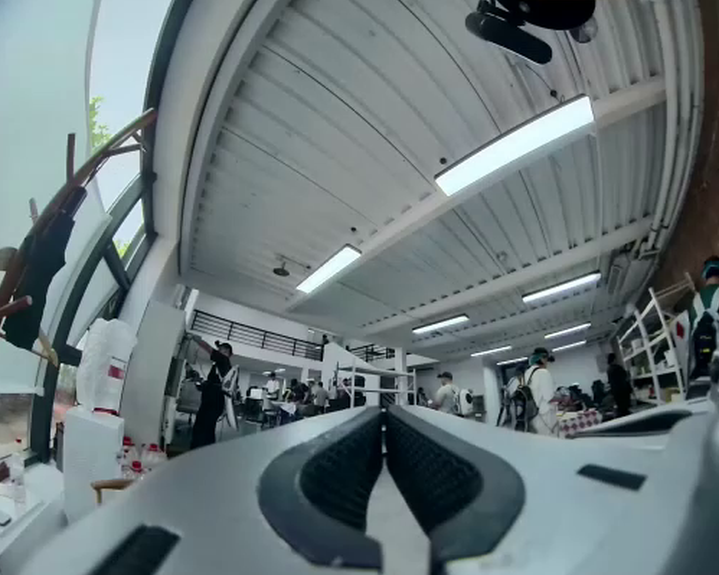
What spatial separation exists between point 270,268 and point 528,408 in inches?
146.80

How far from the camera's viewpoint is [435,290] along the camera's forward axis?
11.059 feet

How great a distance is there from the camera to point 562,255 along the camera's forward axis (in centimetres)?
224.1

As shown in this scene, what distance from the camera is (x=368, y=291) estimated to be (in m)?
3.548

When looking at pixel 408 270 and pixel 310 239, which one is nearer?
pixel 310 239

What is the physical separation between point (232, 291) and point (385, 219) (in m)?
2.808

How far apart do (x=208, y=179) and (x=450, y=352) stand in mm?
5868

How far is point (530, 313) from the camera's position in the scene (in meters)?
3.778

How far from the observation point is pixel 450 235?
2287mm

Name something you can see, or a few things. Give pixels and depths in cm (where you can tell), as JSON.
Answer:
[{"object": "umbrella", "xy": [43, 263]}, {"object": "ceiling", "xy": [350, 101], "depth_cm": 122.1}, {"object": "coat stand", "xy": [18, 317]}]

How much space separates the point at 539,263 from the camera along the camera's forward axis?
2.482 metres

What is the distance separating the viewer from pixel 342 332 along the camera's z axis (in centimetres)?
457.6

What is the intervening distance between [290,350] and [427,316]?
4344mm

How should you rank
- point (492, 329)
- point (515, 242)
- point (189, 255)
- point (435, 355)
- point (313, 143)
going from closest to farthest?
point (313, 143) < point (515, 242) < point (189, 255) < point (492, 329) < point (435, 355)

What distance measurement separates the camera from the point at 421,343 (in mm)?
5012

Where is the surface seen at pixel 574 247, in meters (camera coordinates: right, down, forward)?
(2.863, -0.577, 2.091)

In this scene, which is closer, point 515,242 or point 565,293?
point 515,242

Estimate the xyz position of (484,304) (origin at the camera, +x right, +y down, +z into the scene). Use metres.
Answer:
(2.358, 0.320, 3.671)
